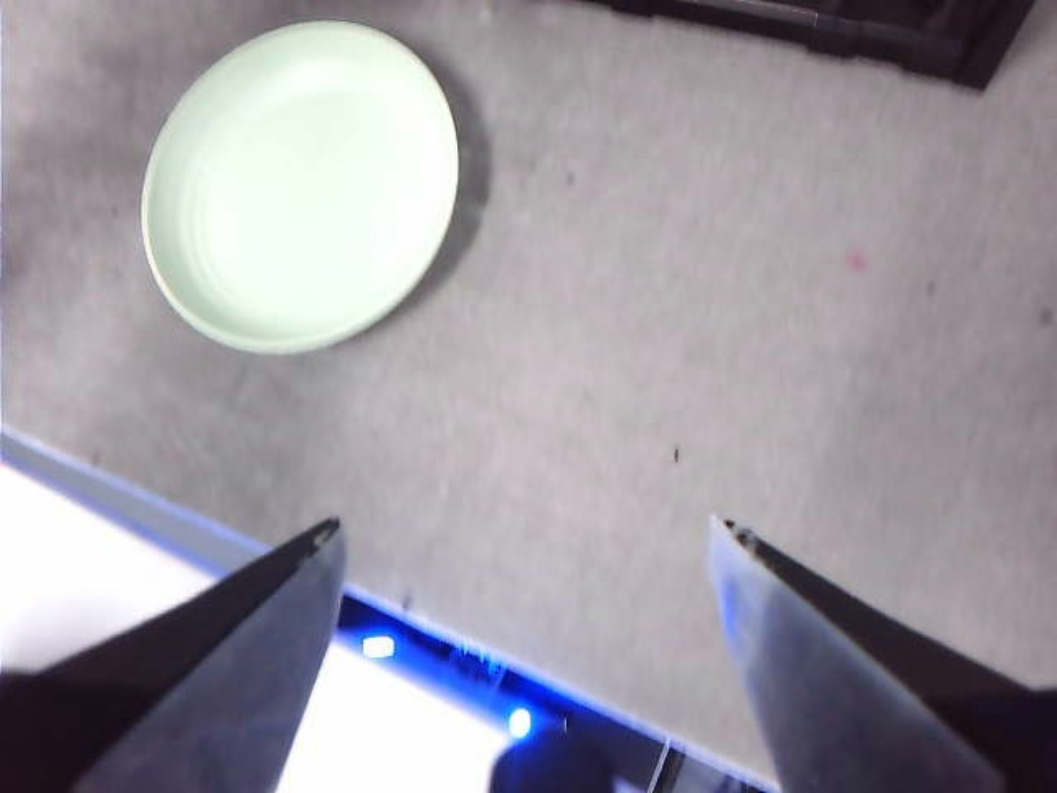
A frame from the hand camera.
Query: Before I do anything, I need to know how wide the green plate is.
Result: About 0.202 m.
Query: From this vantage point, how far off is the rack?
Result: About 0.384 m.
